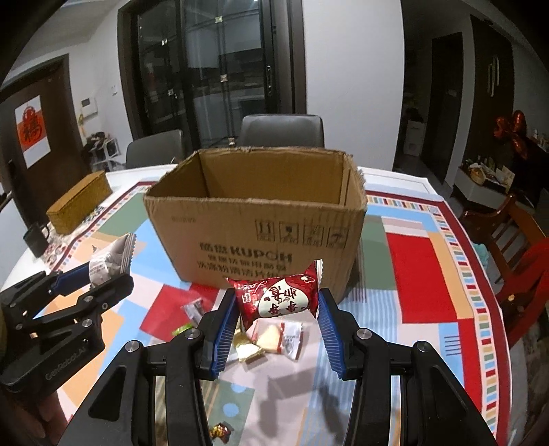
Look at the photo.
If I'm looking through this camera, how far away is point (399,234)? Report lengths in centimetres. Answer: 35.3
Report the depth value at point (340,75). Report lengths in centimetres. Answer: 92.5
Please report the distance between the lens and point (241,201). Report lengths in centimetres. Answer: 17.3
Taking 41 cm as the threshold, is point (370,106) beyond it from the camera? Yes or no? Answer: yes
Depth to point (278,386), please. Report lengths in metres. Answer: 0.185
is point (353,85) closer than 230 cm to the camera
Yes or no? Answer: yes
